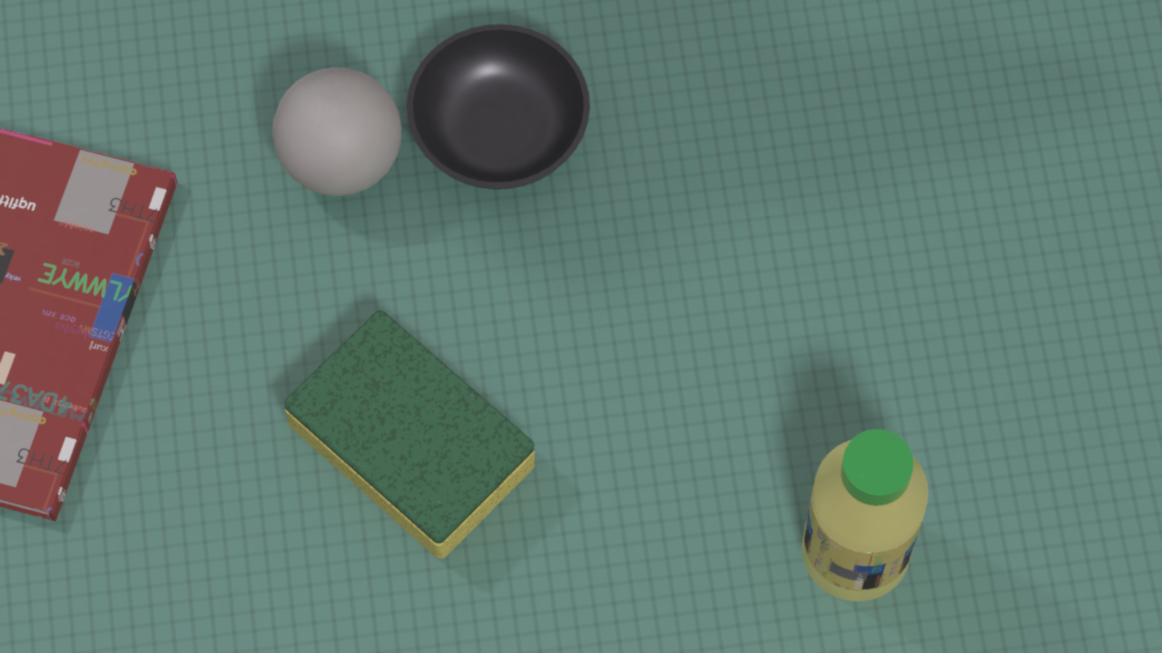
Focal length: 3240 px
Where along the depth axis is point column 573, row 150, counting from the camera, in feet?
5.0
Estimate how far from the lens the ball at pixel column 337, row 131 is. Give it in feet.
4.9
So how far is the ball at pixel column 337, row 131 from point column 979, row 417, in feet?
1.1
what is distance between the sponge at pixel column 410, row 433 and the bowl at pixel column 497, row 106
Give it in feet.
0.6
